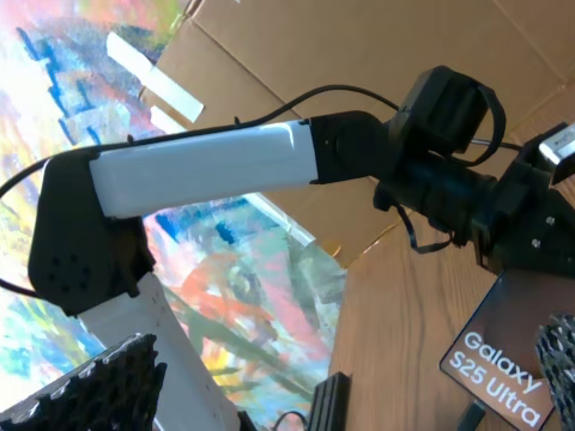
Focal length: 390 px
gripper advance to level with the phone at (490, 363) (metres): 0.143
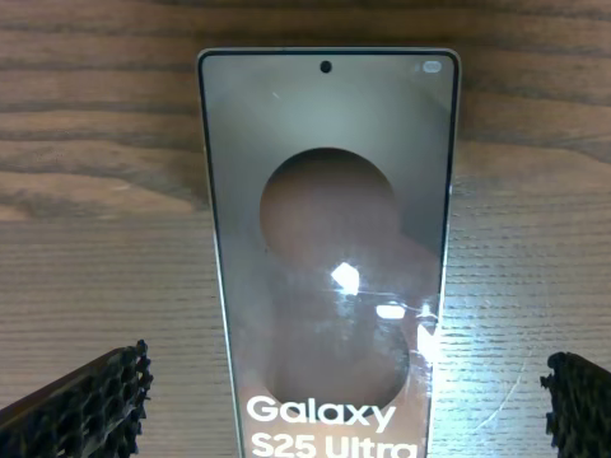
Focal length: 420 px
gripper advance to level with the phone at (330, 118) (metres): 0.054
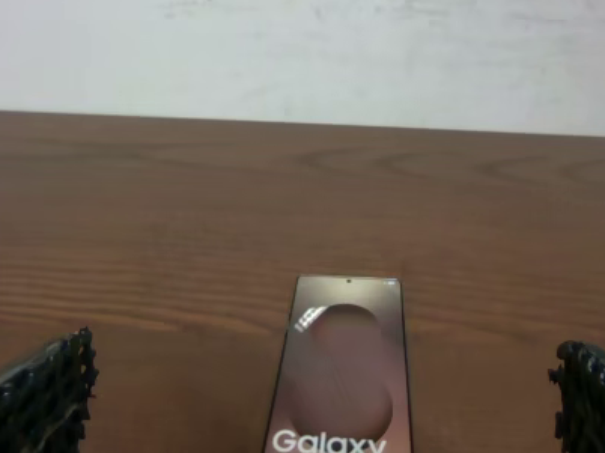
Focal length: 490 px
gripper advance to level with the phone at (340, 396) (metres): 0.125
